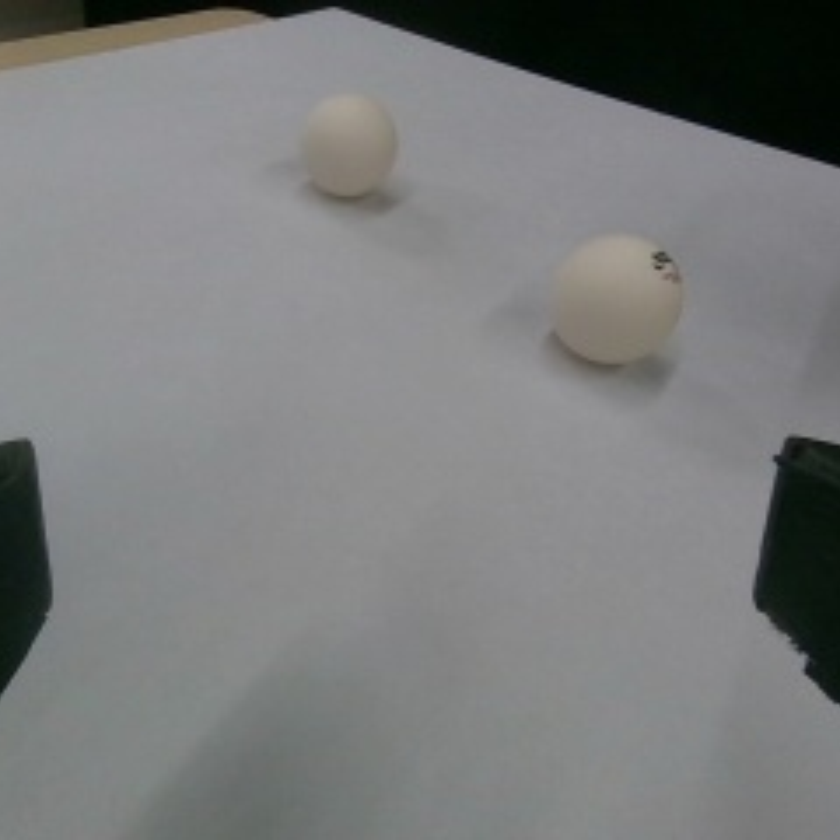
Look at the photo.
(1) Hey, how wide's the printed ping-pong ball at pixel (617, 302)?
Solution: 3.4 cm
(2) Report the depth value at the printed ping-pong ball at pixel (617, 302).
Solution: 22.1 cm
